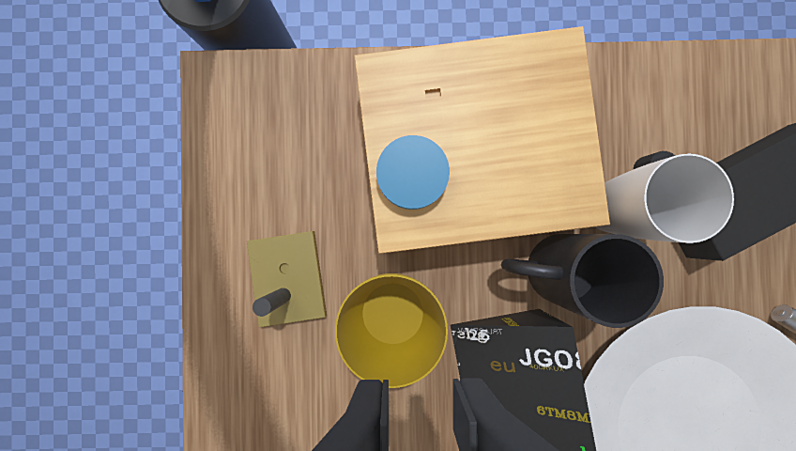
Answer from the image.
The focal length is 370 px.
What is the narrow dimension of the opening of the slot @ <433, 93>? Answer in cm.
0.6

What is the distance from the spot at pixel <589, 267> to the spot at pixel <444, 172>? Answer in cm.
17.7

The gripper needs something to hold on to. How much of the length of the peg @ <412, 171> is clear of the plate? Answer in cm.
1.5

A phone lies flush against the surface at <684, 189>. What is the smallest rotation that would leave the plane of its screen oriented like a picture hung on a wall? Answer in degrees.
3

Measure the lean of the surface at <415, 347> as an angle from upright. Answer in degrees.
20

